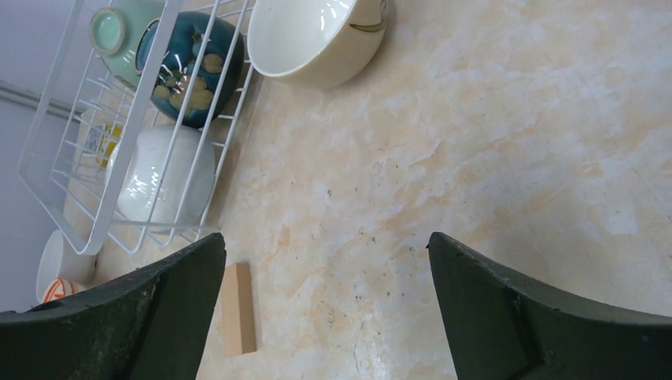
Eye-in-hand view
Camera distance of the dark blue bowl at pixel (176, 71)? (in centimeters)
31.5 cm
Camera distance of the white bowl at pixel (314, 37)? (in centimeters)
29.9 cm
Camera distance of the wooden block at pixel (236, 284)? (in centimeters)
29.6 cm
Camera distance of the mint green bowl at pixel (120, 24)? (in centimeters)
38.1 cm
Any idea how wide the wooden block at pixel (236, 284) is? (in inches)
1.0 in
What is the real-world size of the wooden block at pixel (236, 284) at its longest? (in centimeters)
7.3 cm
